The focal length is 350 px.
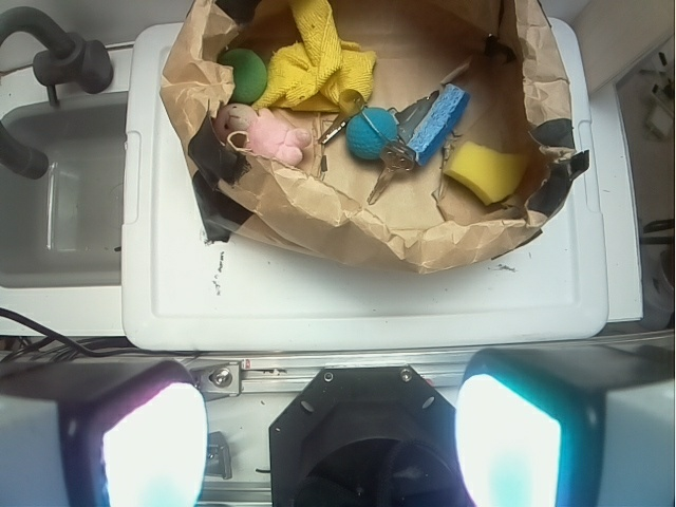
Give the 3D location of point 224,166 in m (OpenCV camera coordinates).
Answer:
(-0.052, -0.050, 0.188)

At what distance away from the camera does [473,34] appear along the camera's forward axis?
269 mm

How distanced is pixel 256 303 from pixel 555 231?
25.4cm

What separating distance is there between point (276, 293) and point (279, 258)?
2.8 cm

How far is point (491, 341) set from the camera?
27.3 cm

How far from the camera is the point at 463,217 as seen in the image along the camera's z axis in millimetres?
273

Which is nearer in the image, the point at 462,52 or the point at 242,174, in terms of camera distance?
the point at 242,174

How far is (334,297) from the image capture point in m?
0.28

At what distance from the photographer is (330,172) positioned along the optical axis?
10.94 inches

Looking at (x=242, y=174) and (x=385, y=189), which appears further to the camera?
(x=385, y=189)

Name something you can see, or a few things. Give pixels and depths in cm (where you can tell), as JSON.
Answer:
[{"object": "paper bag", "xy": [349, 216]}, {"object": "blue sponge", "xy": [435, 119], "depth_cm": 26.1}]

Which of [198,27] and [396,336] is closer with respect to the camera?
[198,27]

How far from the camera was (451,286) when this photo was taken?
0.28 metres

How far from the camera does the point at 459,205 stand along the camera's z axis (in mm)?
274

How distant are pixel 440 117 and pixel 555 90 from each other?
0.272 feet

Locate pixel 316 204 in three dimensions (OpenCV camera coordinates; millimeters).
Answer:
(-2, -28, 183)

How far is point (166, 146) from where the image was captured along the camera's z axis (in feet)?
0.94

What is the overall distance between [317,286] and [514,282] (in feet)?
0.53
